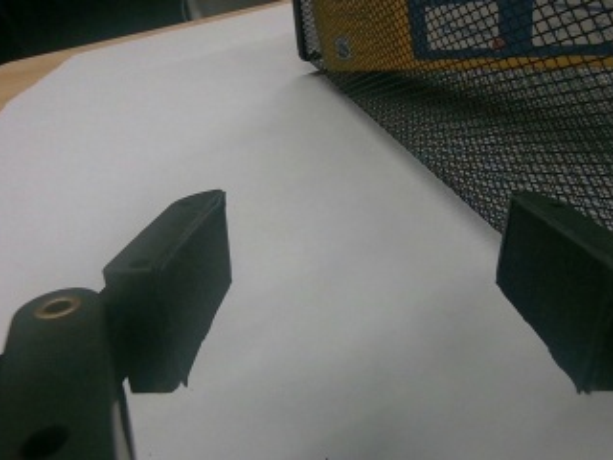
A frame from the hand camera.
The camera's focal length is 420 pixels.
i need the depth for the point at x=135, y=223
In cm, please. 21.4 centimetres
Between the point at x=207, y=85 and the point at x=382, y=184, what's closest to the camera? the point at x=382, y=184
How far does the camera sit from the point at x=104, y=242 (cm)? 20.7 centimetres
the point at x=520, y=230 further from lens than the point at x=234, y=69 no
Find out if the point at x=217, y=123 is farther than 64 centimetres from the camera no
